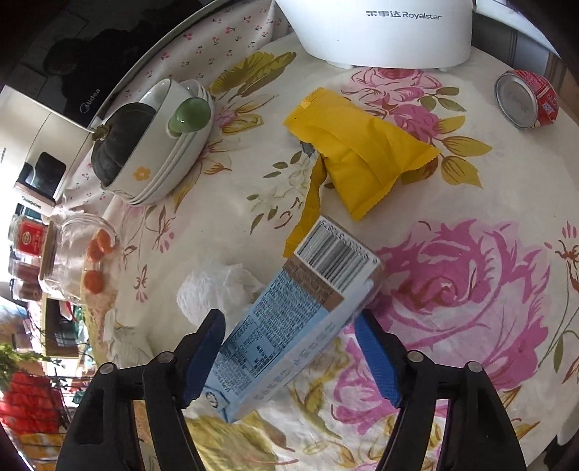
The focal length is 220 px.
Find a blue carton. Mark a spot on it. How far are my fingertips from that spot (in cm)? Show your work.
Where the fingertips would meet: at (292, 316), depth ~ 12.9 cm
Blue carton: at (290, 318), depth ~ 9.2 cm
Ahead = object depth - fingertip depth = 9.2 - 12.9 = -3.7 cm
Right of the fingertips ~ -0.1 cm
Down from the fingertips ~ -1.0 cm
Total distance = sqrt(ahead**2 + right**2 + down**2) = sqrt((-3.7)**2 + (-0.1)**2 + (-1.0)**2) = 3.8 cm
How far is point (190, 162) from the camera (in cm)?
20.0
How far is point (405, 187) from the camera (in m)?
0.127
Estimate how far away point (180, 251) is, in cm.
19.7
